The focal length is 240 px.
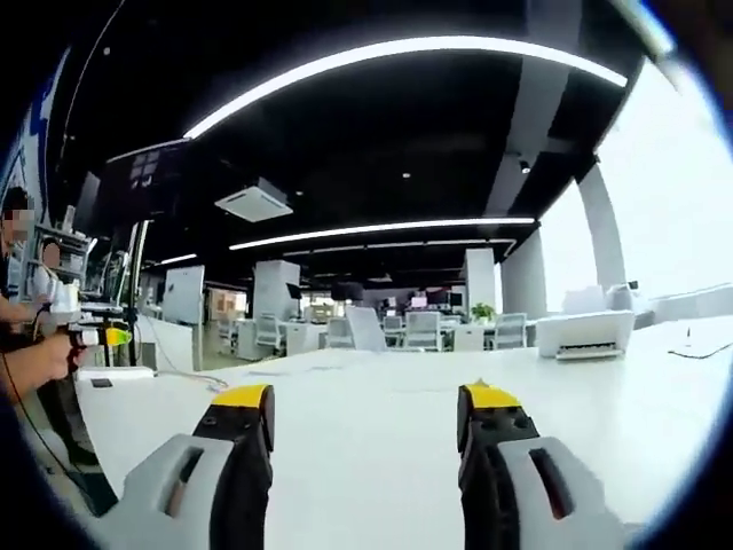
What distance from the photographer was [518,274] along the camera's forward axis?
193.54 inches

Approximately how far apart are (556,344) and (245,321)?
174.35 inches

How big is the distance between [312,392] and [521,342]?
315.9cm

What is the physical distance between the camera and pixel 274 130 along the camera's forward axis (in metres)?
2.13

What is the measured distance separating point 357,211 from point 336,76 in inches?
104.77

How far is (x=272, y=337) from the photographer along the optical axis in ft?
12.41

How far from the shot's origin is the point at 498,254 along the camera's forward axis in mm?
5672

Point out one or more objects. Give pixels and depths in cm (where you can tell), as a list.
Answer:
- white printer [584,332]
- bare table [367,458]: 23.4 cm

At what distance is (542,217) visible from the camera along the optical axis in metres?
3.53

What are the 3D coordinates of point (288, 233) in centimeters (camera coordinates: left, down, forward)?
(153.6, -90.9, 456.5)

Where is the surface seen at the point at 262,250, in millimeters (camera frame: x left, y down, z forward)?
(2313, -645, 5077)

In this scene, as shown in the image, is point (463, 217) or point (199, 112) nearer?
point (199, 112)

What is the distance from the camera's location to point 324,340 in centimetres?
406.0

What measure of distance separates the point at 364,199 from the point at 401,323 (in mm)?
2982

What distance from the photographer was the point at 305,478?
0.602 ft

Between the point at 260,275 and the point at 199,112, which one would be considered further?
the point at 260,275

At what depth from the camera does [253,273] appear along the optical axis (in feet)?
17.25
